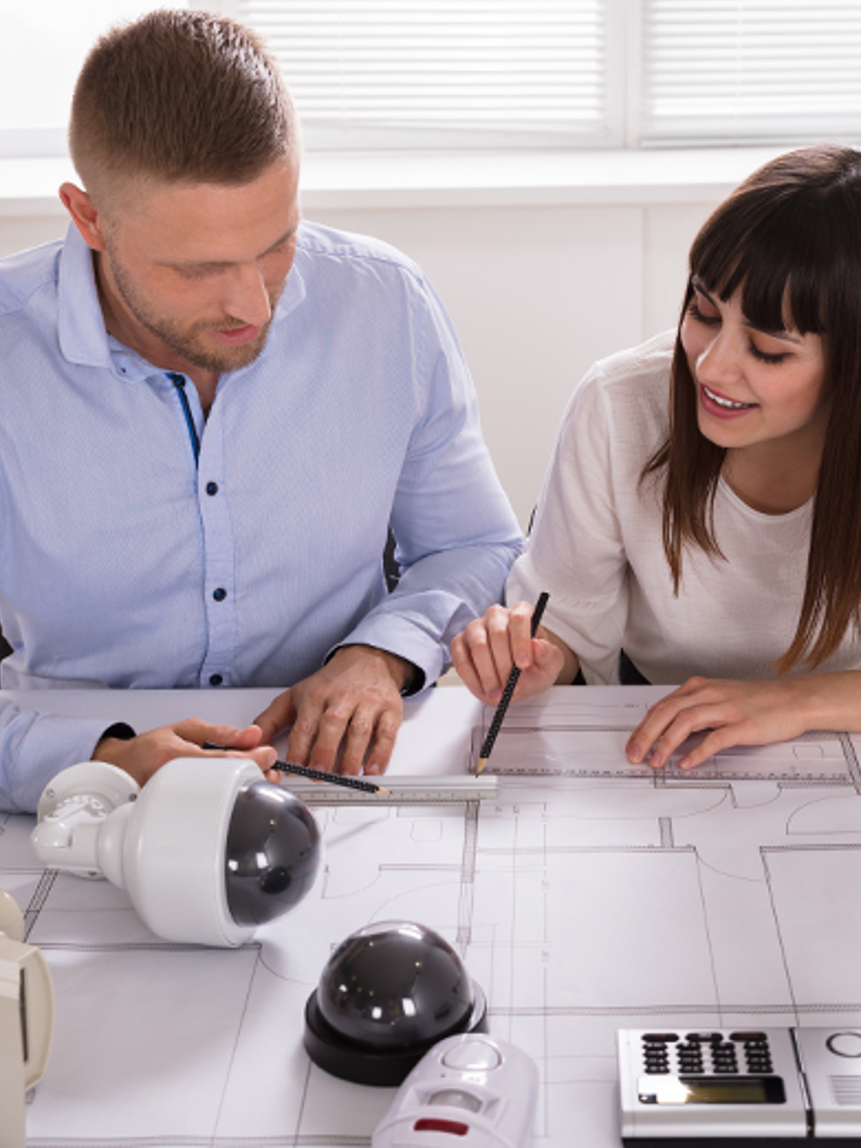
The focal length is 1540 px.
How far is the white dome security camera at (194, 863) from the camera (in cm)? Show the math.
Edge pixels: (32, 843), (320, 858)
Physical size ≈ 20.6 cm
Apparent size = √((320 - 32)² + (858 - 843)²) = 288 px
Depth = focal length · physical size / apparent size = 1540 · 20.6 / 288 = 110.2 cm
